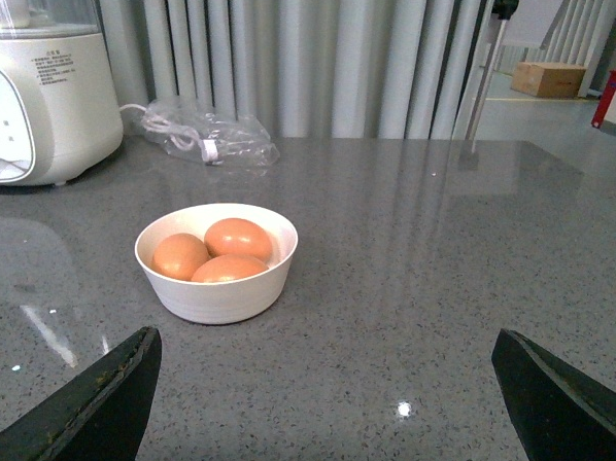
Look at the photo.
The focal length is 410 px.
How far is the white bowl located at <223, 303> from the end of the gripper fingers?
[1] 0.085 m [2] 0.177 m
2
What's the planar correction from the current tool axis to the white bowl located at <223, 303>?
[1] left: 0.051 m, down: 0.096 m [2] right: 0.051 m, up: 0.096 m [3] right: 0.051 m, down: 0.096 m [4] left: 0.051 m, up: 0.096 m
1
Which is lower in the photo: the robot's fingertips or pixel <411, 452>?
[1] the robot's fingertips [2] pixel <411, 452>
2
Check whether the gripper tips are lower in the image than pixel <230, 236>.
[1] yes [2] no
1
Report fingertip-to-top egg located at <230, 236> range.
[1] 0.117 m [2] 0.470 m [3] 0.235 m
3
